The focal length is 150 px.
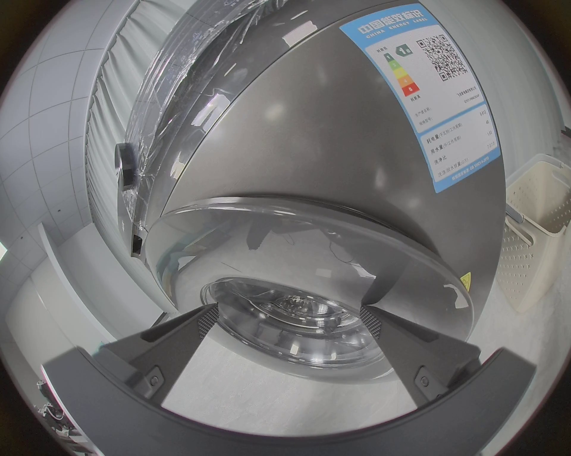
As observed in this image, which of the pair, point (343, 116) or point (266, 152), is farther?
point (266, 152)

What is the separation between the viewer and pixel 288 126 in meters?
0.08

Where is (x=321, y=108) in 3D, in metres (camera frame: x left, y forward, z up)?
(-0.020, 0.071, 0.066)

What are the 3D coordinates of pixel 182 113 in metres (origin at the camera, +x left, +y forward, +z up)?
(0.076, 0.084, 0.084)

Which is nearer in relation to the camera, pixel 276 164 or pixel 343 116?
pixel 343 116

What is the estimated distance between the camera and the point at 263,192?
0.11 metres

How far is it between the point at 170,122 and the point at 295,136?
0.330 feet

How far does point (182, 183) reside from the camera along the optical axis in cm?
11.7

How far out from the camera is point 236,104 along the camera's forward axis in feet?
0.26

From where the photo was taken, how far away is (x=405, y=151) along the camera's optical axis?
0.225ft

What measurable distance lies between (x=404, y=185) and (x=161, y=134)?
0.599 ft

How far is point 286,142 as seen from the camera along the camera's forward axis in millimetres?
85

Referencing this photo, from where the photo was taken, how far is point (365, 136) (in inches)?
2.83

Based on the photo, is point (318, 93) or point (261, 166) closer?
point (318, 93)

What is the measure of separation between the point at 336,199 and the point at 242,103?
0.280 feet

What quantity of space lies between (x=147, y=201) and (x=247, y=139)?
148mm

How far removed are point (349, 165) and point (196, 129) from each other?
10.8cm

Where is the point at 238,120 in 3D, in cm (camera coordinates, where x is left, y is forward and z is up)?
(3.0, 8.4, 6.8)

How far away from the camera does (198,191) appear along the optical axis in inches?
4.65

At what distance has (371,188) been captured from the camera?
0.281 feet

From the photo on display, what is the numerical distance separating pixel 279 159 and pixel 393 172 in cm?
7.0
